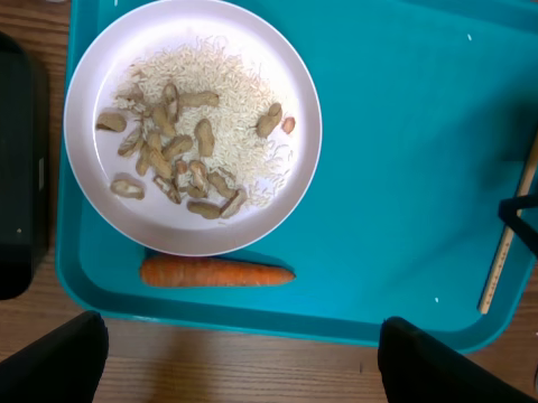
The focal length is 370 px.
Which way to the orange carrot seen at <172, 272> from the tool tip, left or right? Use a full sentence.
With respect to the fingers, the orange carrot seen at <172, 272> is located on the left.

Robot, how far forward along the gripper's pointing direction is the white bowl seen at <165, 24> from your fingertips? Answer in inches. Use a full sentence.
Counting only the direction the gripper points, the white bowl seen at <165, 24> is ahead of the jaw tips by 8.3 inches.

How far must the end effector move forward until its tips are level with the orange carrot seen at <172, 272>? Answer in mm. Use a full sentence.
The approach-axis offset between the TCP and the orange carrot seen at <172, 272> is 162 millimeters.

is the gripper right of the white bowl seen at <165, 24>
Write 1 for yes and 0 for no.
1

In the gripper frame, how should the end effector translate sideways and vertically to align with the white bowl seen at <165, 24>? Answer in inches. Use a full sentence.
The sideways and vertical offset from the gripper's axis to the white bowl seen at <165, 24> is 2.2 inches left and 2.9 inches up.

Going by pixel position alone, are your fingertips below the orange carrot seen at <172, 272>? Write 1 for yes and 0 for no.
1.

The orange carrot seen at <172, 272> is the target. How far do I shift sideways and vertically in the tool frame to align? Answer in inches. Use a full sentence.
In gripper coordinates, pointing the fingers straight at the orange carrot seen at <172, 272> calls for a shift of 2.2 inches left and 4.1 inches down.

